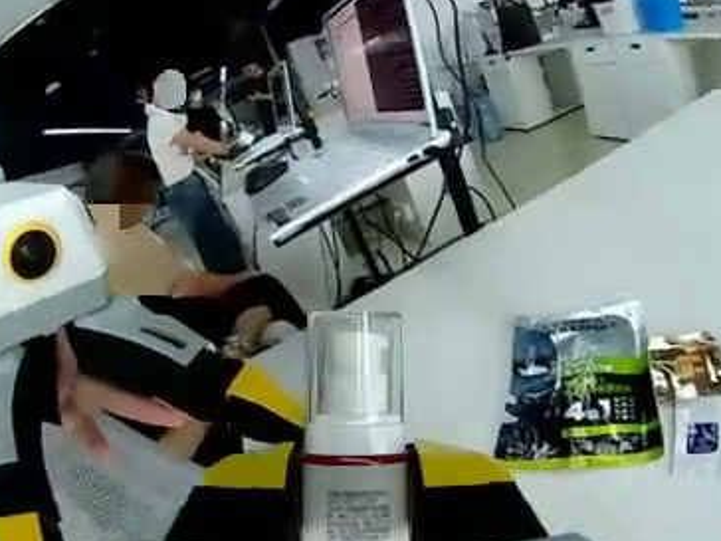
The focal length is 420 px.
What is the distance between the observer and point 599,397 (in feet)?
0.82

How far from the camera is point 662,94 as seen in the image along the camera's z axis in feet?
5.85

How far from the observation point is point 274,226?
1.618 feet

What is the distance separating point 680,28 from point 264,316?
8.874 ft

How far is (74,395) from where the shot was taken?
0.18m

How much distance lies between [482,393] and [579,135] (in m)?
3.00

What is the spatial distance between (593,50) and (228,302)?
2.61 metres

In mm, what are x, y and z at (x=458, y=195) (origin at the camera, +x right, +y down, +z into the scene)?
(174, -133, 718)

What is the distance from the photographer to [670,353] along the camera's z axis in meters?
0.25

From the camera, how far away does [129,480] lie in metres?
0.24

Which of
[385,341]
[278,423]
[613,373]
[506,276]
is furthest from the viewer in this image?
[506,276]

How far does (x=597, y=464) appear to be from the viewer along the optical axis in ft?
0.69

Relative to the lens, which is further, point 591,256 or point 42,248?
point 591,256

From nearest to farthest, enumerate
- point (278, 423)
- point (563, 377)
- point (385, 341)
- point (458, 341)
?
point (385, 341) < point (278, 423) < point (563, 377) < point (458, 341)

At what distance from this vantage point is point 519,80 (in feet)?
9.77

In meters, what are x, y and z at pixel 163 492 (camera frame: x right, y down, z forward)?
(-0.146, 0.166, 0.254)

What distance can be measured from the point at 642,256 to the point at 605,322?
4.35 inches

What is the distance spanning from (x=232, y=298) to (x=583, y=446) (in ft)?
3.21

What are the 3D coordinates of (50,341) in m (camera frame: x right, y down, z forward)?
(-0.148, 0.035, 0.157)

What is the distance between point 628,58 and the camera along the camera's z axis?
1.87 meters

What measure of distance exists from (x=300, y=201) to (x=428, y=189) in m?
1.61

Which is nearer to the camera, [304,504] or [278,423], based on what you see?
[304,504]

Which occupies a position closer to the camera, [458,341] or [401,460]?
[401,460]
